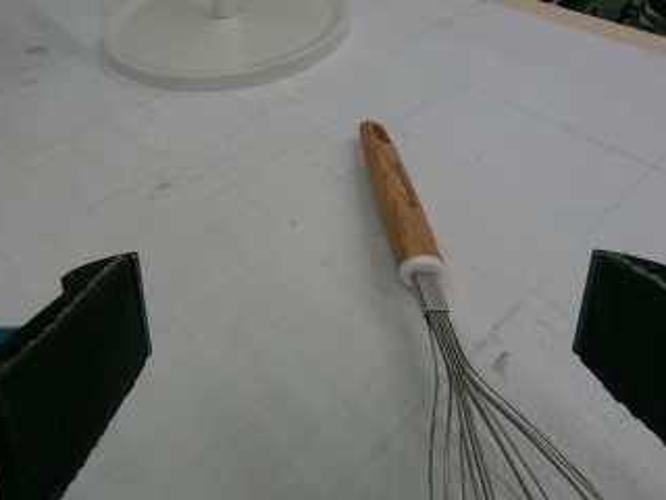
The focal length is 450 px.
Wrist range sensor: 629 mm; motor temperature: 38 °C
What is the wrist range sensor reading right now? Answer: The wrist range sensor reads 629 mm.
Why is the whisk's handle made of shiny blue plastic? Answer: It isn't blue; it's brown and wood-grained.
Can you tell how far the wooden handle at 400,203 is from the camera in inches? Answer: 8.4
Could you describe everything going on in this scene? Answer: A whisk with a brown wood-grained handle and thin metal wires lies on a pale, slightly marked surface. Behind it stands a round whitish base with a post rising from it. Two dark gripper fingers reach in from the left and right edges.
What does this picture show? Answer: It shows a wire whisk with a wood-look handle lying on a pale surface between two dark gripper fingers, with a round white base in the background.
